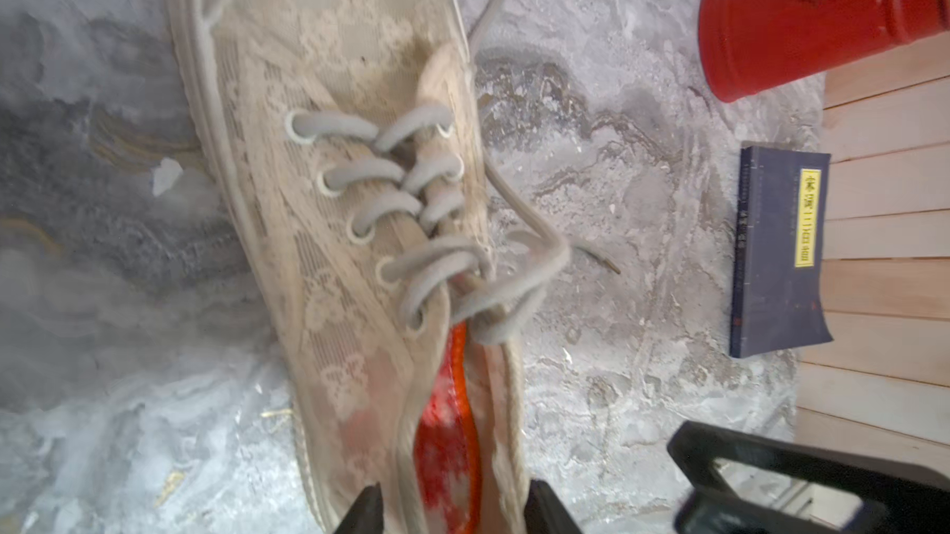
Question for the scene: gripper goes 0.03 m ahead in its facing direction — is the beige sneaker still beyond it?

Yes

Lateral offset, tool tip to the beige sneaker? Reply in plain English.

Roughly 0.039 m to the left for the beige sneaker.

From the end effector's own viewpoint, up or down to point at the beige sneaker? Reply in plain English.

Shift up.

